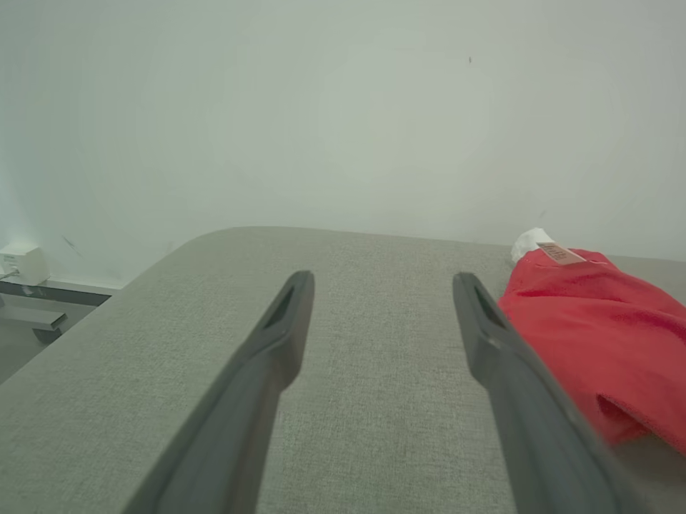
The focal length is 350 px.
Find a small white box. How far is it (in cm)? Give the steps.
Location: (18, 255)
Edge pixels: (16, 243), (30, 285)
Size in the image = √((30 − 16)² + (285 − 243)²) = 44 px
Physical size ≈ 10.5 cm
Depth = focal length × physical size / size in the image = 350 × 10.5 / 44 = 83.5 cm
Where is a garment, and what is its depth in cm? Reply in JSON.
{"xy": [657, 375], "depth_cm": 18.6}
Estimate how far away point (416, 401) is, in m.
0.246
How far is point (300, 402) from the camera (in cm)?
24.6
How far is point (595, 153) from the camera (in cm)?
58.8
